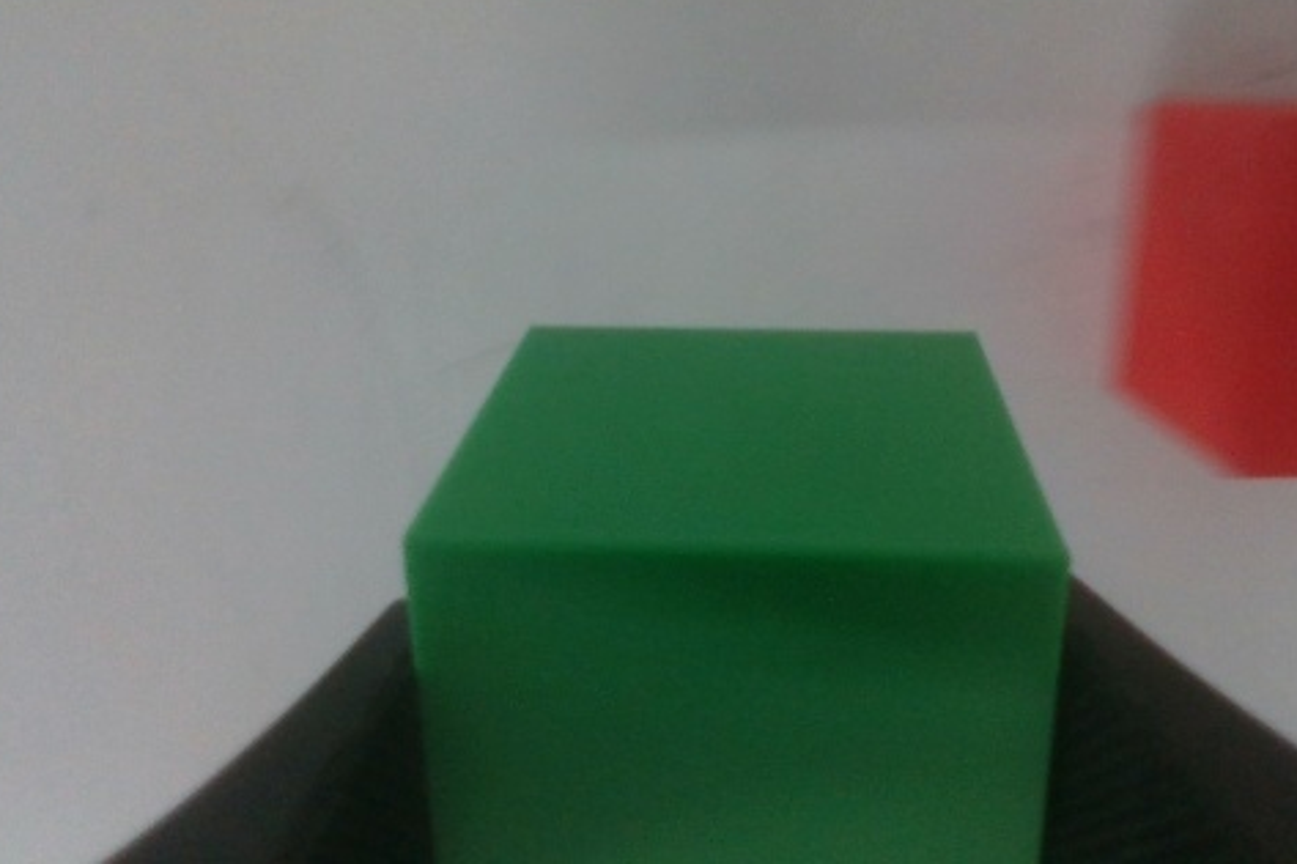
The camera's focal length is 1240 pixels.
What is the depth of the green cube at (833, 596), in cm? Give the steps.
True span ≈ 5.2 cm
Opposite edges: (409, 596), (1065, 596)
Span in pixels = 1065 − 409 = 656 px
Distance from the camera = focal length × true span ÷ span in pixels = 1240 × 5.2 ÷ 656 = 9.8 cm
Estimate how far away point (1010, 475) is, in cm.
11.1
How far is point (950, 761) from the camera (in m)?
0.101
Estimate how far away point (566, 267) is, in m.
0.207
